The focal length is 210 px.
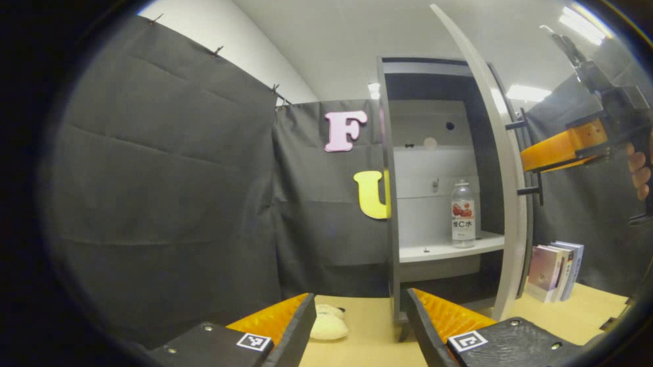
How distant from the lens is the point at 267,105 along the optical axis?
1394 mm

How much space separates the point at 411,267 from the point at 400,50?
2.86 meters

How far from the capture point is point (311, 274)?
108.5 cm

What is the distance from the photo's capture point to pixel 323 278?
1.06 meters

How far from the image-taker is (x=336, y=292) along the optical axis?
1027 millimetres

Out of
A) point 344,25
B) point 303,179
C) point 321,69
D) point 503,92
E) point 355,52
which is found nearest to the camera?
point 503,92

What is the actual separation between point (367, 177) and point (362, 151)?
213mm

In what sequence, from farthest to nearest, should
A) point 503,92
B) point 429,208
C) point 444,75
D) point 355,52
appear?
1. point 355,52
2. point 429,208
3. point 444,75
4. point 503,92

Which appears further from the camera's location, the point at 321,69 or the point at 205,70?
the point at 321,69

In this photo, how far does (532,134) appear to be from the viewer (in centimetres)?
16.3

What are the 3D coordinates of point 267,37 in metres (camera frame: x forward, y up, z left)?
(1.962, 2.079, 0.836)

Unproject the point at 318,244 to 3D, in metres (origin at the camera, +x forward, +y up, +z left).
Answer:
(1.121, -0.386, 0.049)

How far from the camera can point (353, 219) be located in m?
1.13

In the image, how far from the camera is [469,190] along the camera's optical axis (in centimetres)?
46.0

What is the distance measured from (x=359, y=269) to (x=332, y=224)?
1.049ft

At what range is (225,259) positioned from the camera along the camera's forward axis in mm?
850

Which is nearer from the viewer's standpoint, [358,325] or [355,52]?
[358,325]

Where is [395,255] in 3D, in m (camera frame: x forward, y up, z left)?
(0.452, -0.197, -0.158)

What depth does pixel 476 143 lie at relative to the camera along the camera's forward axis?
653mm

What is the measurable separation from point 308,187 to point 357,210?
0.33 meters

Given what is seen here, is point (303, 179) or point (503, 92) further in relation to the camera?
point (303, 179)

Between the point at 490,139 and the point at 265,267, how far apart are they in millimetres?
1255

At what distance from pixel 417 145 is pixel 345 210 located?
0.59m
